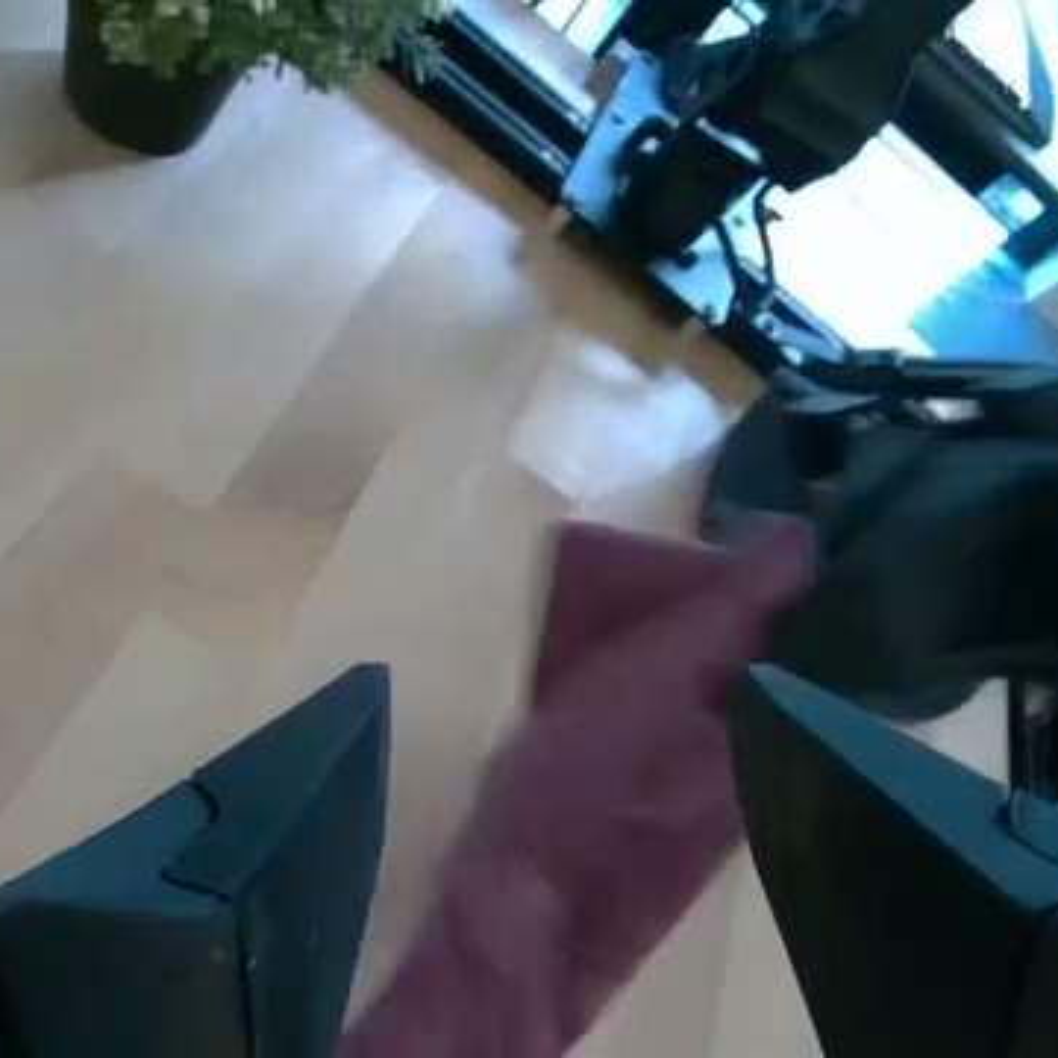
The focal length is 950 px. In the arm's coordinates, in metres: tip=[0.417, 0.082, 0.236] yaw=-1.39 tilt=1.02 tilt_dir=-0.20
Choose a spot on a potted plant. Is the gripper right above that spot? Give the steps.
Potted plant: pixel (160, 54)
Going straight down, the gripper lands at: (75, 970)
Offset right in the picture: about -0.053 m, ignoring height (the point only appears right of the landing spot because of the viewpoint)
Offset up in the picture: about 0.264 m
Picture right, in the arm's axes = (cos(yaw), sin(yaw)) = (cos(-1.39), sin(-1.39)) = (0.180, -0.984)
Picture up, in the arm's axes = (-sin(yaw), cos(yaw)) = (0.984, 0.180)
Move = offset right * picture right + offset up * picture up = -0.053 * (0.180, -0.984) + 0.264 * (0.984, 0.180) = (0.250, 0.100) m
Goal = tip + move = (0.417, 0.082) + (0.250, 0.100) = (0.667, 0.182) m
Length of the move = sqrt(0.250^2 + 0.100^2) = 0.269 m
Lined up (within 0.02 m)? 0.269 >= 0.02, so no
